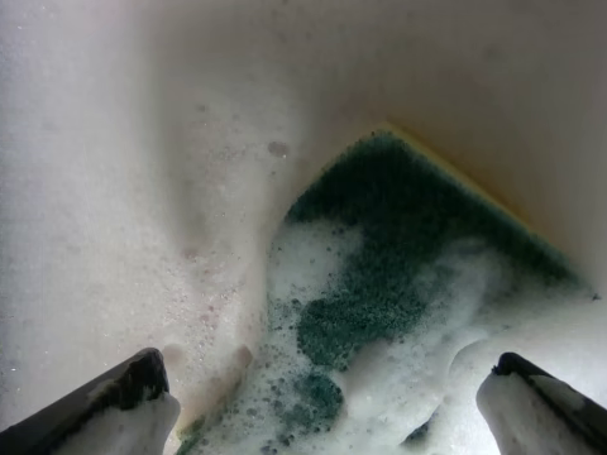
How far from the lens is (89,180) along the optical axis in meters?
0.110

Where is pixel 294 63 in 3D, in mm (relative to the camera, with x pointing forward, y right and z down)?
(95, -2, -38)

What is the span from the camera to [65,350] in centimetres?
12.9

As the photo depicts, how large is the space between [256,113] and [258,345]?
60 millimetres

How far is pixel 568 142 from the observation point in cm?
9.5

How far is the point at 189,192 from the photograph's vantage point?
0.106 meters

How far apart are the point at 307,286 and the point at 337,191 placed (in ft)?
0.082

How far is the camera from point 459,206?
9.3 cm

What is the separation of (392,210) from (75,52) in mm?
82

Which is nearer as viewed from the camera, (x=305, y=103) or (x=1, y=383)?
(x=305, y=103)

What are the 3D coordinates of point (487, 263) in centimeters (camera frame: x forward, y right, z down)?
(9.9, 4.6, 0.9)

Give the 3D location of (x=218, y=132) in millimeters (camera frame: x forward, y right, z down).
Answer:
(101, -20, -23)

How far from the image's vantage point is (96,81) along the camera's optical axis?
0.327ft

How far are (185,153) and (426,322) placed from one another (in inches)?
2.94

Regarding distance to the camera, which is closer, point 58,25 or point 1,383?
point 58,25

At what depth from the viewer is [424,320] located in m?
0.104

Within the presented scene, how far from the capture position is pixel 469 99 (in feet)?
0.314

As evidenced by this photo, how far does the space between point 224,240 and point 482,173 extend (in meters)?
0.069

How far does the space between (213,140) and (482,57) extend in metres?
0.066

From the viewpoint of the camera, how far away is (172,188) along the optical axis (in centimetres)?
10.6
